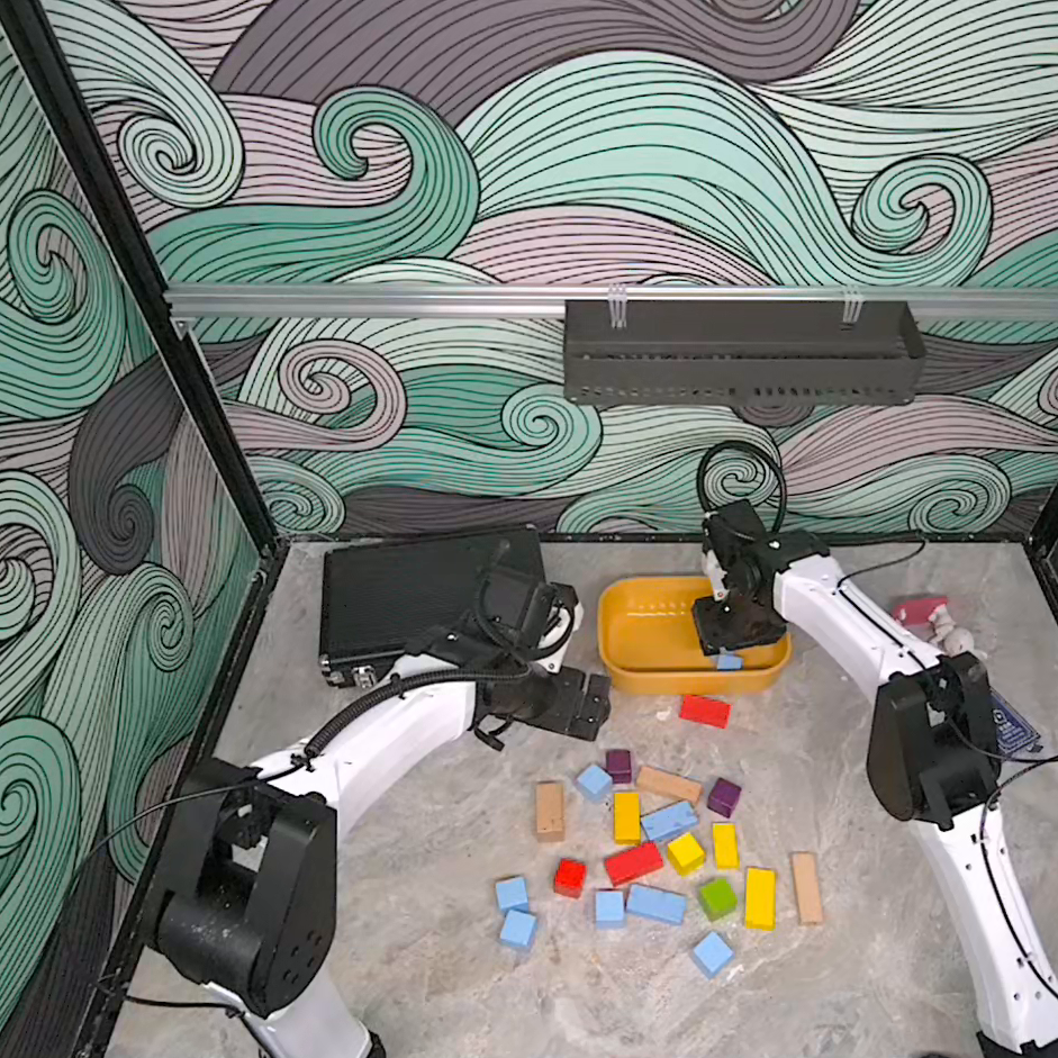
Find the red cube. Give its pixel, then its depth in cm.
(569, 877), 88.3 cm
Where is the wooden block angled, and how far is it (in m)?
(649, 778), 0.976 m
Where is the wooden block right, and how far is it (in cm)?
(808, 877), 89.1 cm
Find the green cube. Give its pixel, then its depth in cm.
(717, 898), 87.1 cm
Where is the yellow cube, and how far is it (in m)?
(688, 856), 0.896 m
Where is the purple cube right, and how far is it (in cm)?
(724, 795), 94.7 cm
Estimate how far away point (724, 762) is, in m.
1.00
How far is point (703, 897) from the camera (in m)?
0.87
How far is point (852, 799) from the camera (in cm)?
96.1
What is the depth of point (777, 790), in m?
0.97
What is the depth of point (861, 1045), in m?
0.79
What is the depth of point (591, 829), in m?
0.94
